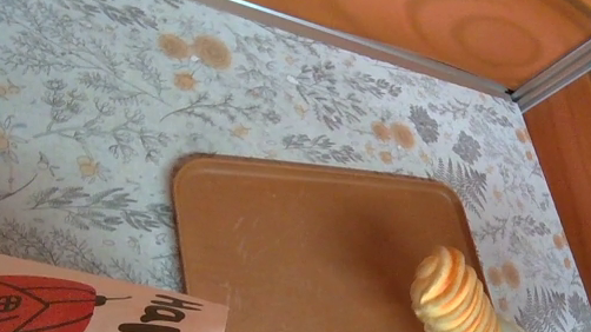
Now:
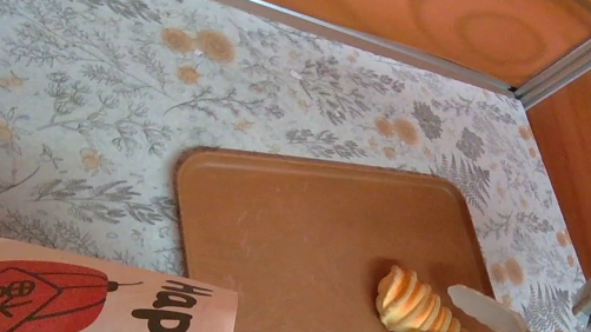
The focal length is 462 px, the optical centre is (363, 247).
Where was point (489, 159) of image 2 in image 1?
[485, 162]
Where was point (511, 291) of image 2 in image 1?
[508, 294]
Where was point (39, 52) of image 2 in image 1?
[35, 60]
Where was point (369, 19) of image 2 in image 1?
[365, 23]
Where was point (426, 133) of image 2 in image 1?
[423, 137]
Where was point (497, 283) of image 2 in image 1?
[493, 286]
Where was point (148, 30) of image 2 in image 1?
[145, 36]
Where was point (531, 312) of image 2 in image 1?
[528, 315]
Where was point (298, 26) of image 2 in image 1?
[294, 31]
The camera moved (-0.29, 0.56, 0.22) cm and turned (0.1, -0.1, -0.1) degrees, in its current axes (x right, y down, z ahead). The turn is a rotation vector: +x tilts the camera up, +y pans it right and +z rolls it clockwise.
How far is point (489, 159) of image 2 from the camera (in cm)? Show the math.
Same point in image 1: (485, 162)
Lens distortion: small
Corrected for the turn = (485, 162) rotated by (-0.1, 0.1, 0.1) degrees = (486, 163)
Disparity in y = 163 - 159 = 4 px, too small to triangulate
Depth by eye ≈ 72.1 cm
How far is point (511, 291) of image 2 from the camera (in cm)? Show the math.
Same point in image 1: (508, 294)
Lens distortion: small
Corrected for the turn = (508, 294) rotated by (-0.1, 0.1, 0.1) degrees = (509, 295)
Disparity in y = 295 - 291 = 4 px, too small to triangulate
Depth by eye ≈ 63.6 cm
